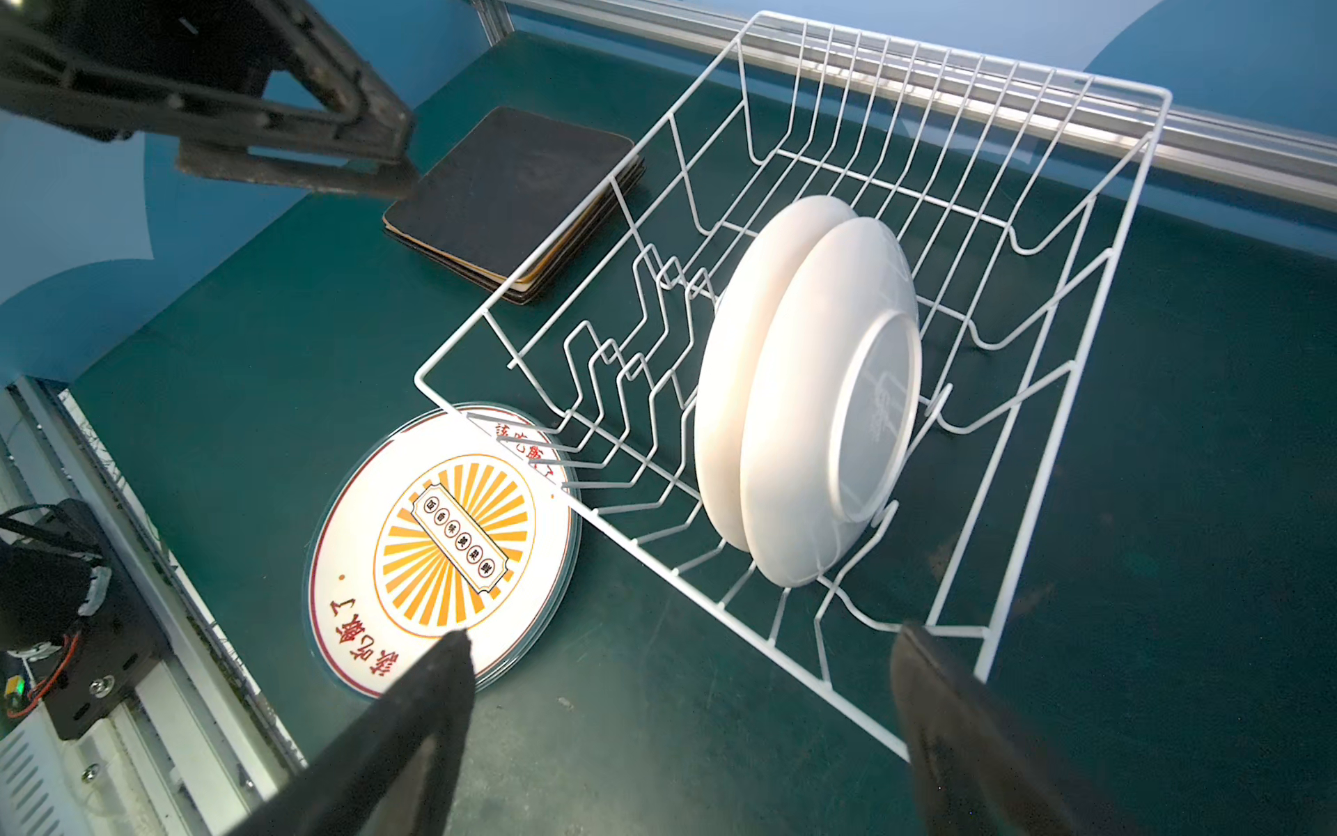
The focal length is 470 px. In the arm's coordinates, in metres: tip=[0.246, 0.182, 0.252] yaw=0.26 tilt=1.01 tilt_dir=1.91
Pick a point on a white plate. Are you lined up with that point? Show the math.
White plate: at (787, 239)
Going straight down, the gripper lands at: (712, 673)
Gap right in the picture ≈ 0.050 m
Gap up in the picture ≈ 0.164 m
Picture right, in the arm's axes = (cos(yaw), sin(yaw)) = (cos(0.26), sin(0.26)) = (0.966, 0.257)
Picture up, in the arm's axes = (-sin(yaw), cos(yaw)) = (-0.257, 0.966)
Move = gap right · picture right + gap up · picture up = 0.050 · (0.966, 0.257) + 0.164 · (-0.257, 0.966) = (0.006, 0.171) m
Goal = tip + move = (0.246, 0.182) + (0.006, 0.171) = (0.252, 0.353) m
Length of the move = √(0.006² + 0.171²) = 0.171 m
Lined up (within 0.02 m)? 0.171 ≥ 0.02, so no
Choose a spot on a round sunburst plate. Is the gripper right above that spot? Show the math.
Round sunburst plate: at (448, 538)
Going straight down, the gripper lands at: (712, 673)
Gap right in the picture ≈ -0.199 m
Gap up in the picture ≈ 0.085 m
Picture right, in the arm's axes = (cos(yaw), sin(yaw)) = (cos(0.26), sin(0.26)) = (0.966, 0.257)
Picture up, in the arm's axes = (-sin(yaw), cos(yaw)) = (-0.257, 0.966)
Move = gap right · picture right + gap up · picture up = -0.199 · (0.966, 0.257) + 0.085 · (-0.257, 0.966) = (-0.214, 0.031) m
Goal = tip + move = (0.246, 0.182) + (-0.214, 0.031) = (0.032, 0.213) m
Length of the move = √((-0.214)² + 0.031²) = 0.216 m
Lined up (within 0.02 m)? 0.216 ≥ 0.02, so no
